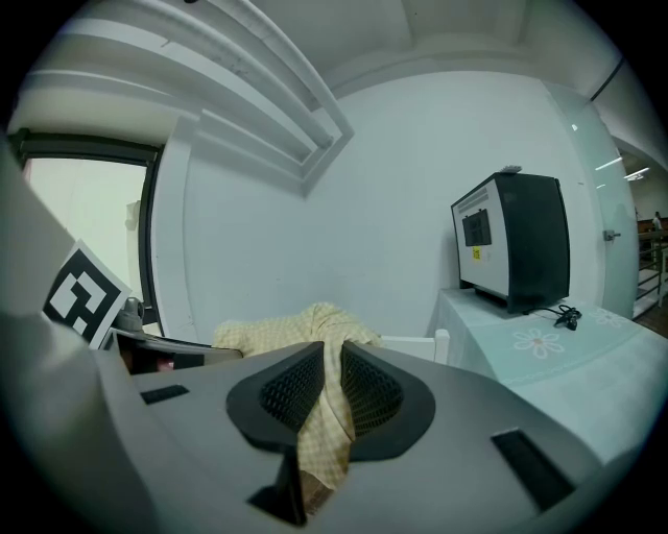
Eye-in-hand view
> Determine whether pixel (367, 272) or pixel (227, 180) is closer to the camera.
pixel (227, 180)
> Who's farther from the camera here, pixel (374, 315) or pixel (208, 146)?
pixel (374, 315)
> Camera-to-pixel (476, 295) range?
63.3 centimeters
